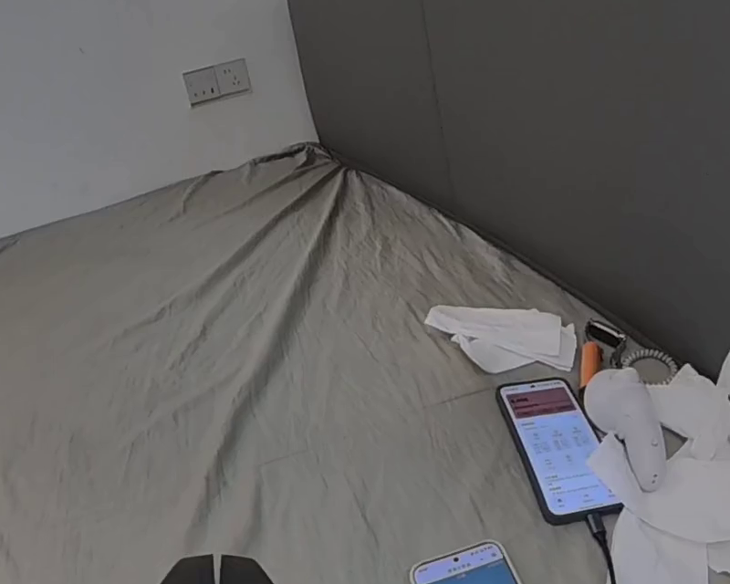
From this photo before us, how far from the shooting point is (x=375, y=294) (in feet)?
2.313

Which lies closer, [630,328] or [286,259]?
[630,328]

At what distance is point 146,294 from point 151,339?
0.156 metres

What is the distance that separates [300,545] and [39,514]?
262 mm

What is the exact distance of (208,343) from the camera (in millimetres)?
636

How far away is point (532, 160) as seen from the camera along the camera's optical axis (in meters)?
0.634

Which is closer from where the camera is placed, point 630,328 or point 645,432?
point 645,432

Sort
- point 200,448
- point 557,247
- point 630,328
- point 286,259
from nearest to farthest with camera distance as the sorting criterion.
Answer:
point 200,448
point 630,328
point 557,247
point 286,259

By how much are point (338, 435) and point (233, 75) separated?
1.184 m

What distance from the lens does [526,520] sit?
38.1cm

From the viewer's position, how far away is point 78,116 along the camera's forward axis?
47.61 inches

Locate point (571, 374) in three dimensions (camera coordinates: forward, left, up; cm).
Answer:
(52.7, -22.2, -8.1)

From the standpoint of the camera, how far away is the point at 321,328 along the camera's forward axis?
25.34 inches

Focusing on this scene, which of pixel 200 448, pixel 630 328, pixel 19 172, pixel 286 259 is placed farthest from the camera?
pixel 19 172

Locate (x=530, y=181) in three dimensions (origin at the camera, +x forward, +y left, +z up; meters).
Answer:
(0.653, -0.218, 0.142)

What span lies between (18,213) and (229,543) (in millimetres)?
1297

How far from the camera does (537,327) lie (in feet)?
1.924

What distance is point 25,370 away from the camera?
0.617 meters

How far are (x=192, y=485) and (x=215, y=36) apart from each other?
1.246m

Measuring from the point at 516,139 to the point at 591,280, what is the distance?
0.651 feet

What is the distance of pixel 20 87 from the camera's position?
110.7 centimetres

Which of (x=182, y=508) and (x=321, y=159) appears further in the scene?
(x=321, y=159)

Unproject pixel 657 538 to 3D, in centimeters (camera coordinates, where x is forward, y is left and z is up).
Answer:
(33.8, -23.7, -17.7)
